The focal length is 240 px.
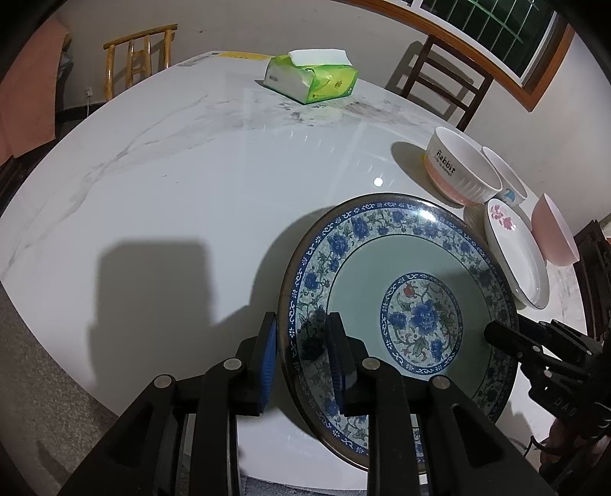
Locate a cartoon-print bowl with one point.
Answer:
(508, 183)

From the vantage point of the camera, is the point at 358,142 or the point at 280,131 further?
the point at 358,142

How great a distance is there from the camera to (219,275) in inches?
5.90

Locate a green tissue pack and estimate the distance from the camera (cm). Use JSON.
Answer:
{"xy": [311, 80], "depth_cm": 26.2}

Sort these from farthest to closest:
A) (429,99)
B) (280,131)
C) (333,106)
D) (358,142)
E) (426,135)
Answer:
(429,99), (426,135), (333,106), (358,142), (280,131)

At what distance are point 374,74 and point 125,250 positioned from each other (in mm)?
1171

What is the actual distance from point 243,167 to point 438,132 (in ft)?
0.800

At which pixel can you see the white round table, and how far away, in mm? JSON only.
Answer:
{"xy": [191, 183], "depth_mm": 182}

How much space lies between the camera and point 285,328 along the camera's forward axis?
0.110 meters

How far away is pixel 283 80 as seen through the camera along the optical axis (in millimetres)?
281

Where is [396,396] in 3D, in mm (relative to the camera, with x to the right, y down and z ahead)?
(28, 41, 59)

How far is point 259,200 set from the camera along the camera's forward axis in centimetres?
18.7

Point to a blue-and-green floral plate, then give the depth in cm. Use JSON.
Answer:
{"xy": [397, 290], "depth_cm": 15.5}

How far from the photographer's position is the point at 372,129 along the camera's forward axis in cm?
30.1

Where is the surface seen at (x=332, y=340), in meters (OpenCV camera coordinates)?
(0.012, 0.034, 0.094)

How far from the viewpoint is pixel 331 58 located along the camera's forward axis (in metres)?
0.273

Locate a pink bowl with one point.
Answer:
[554, 233]

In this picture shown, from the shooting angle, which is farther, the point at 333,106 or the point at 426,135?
the point at 426,135

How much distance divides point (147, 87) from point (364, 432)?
1.822ft

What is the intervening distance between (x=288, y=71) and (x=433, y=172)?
25.0cm

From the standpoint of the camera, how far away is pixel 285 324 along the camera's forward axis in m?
0.111

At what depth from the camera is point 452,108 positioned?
0.821 metres

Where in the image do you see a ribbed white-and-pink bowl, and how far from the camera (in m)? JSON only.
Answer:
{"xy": [462, 172], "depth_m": 0.199}
